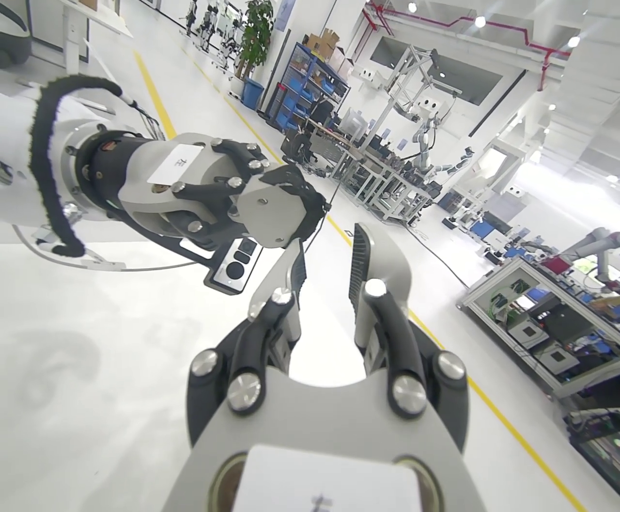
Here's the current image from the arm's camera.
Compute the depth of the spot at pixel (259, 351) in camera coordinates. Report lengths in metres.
0.07
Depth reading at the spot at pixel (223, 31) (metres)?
5.36
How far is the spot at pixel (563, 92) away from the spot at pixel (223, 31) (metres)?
7.53
